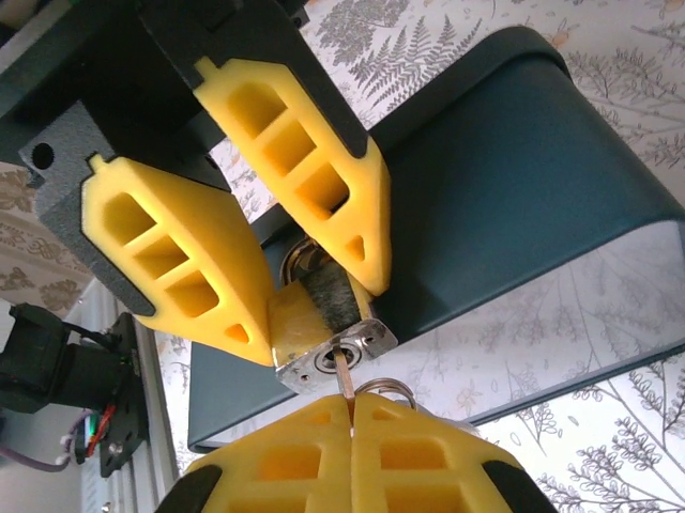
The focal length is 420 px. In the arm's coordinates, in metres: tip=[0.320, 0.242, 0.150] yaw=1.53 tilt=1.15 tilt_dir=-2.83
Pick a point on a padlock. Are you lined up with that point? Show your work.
Padlock: at (321, 326)
Where the gripper would land if lowered straight down: (540, 469)
Gap right in the image: about -0.003 m
Gap up in the image: about 0.020 m
Image right, in the arm's axes = (cos(yaw), sin(yaw)) = (cos(1.53), sin(1.53)) = (0.041, 0.999)
Image up, in the arm's axes = (-sin(yaw), cos(yaw)) = (-0.999, 0.041)
Move = gap right * image right + gap up * image up = -0.003 * (0.041, 0.999) + 0.020 * (-0.999, 0.041) = (-0.020, -0.002) m
Goal = tip + move = (0.320, 0.242) + (-0.020, -0.002) = (0.300, 0.240) m
Distance to move = sqrt((-0.020)^2 + (-0.002)^2) = 0.02010 m
Lined up (within 0.02 m)? 0.02010 >= 0.02, so no
